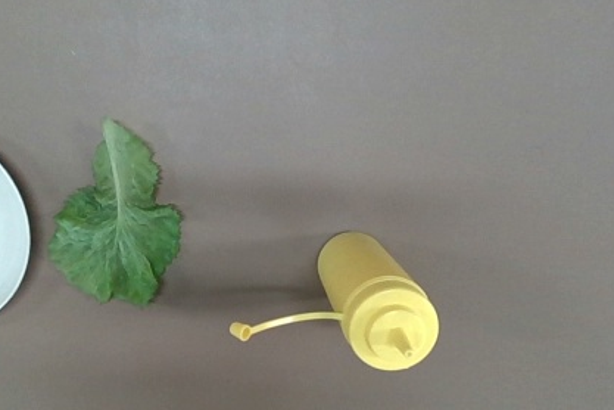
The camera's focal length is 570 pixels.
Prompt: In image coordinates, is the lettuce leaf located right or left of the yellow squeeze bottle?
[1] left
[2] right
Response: 1

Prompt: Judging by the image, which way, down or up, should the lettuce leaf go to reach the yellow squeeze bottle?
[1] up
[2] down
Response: 2

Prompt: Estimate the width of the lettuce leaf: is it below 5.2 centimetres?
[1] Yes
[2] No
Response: 2

